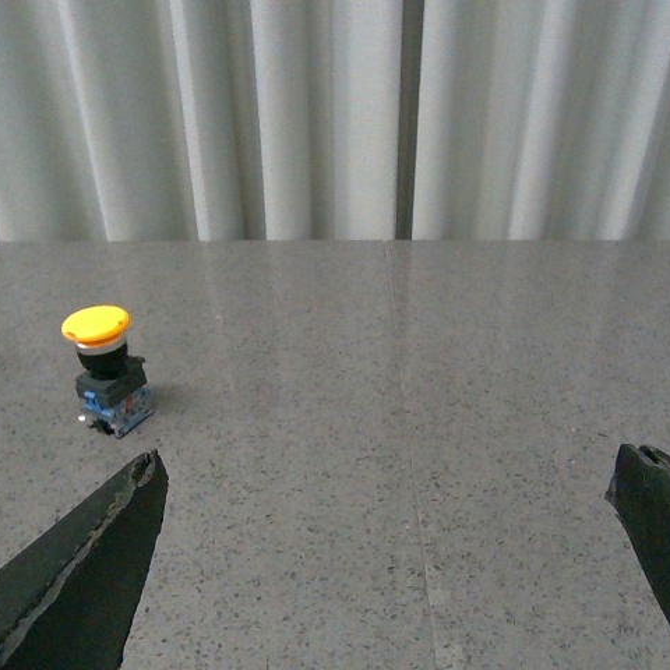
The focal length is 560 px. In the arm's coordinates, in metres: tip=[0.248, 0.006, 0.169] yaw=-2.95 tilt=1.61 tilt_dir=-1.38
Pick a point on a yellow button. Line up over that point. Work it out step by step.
Yellow button: at (106, 369)
Where the gripper would land: below the image
Error right in the image: about -0.145 m
Error up in the image: about 0.205 m
Image right, in the arm's axes = (cos(yaw), sin(yaw)) = (cos(-2.95), sin(-2.95)) = (-0.982, -0.190)
Image up, in the arm's axes = (-sin(yaw), cos(yaw)) = (0.190, -0.982)
Move = error right * image right + error up * image up = -0.145 * (-0.982, -0.190) + 0.205 * (0.190, -0.982) = (0.181, -0.174) m
Goal = tip + move = (0.248, 0.006) + (0.181, -0.174) = (0.429, -0.168) m
Length of the move = sqrt(0.181^2 + (-0.174)^2) = 0.251 m
Lined up before moving (within 0.02 m)? 0.251 >= 0.02, so no
